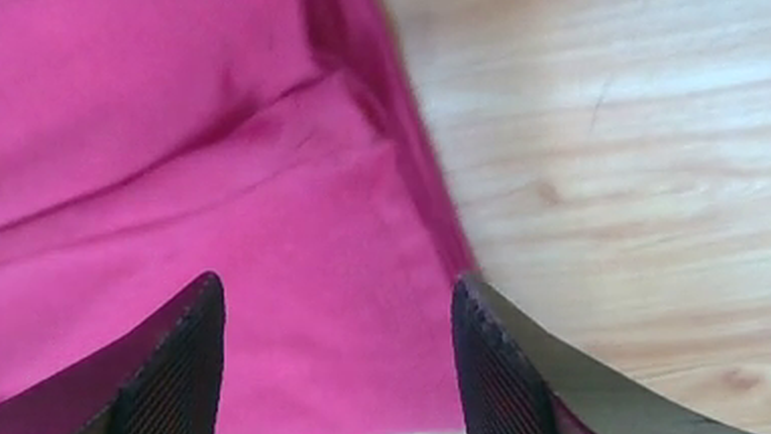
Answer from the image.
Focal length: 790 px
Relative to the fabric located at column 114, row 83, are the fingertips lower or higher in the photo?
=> Lower
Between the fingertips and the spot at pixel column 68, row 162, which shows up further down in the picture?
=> The fingertips
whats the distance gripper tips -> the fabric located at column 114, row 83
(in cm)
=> Approx. 10.8 centimeters
